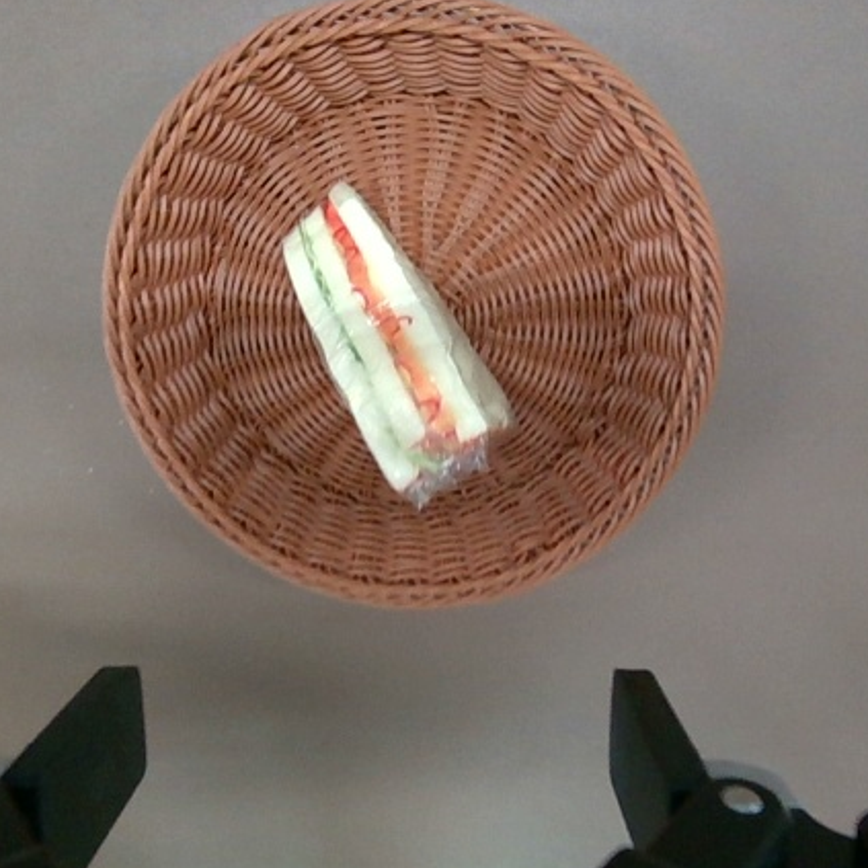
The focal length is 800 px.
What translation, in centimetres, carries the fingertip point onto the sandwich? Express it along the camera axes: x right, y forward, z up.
(-0.9, 17.0, 8.6)
